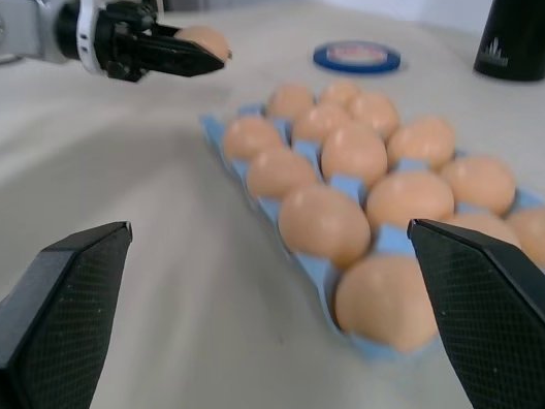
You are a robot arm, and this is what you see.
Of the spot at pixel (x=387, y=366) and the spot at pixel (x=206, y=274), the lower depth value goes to the spot at pixel (x=387, y=366).
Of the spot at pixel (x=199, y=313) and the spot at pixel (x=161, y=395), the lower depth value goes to the spot at pixel (x=161, y=395).
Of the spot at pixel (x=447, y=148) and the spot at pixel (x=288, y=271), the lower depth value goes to the spot at pixel (x=288, y=271).
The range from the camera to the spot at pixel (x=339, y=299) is 17.9 cm.
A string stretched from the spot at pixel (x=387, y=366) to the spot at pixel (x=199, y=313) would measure 9.1 cm.
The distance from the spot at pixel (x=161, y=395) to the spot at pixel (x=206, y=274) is 7.3 cm.
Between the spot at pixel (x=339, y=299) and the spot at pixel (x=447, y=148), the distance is 14.9 cm.
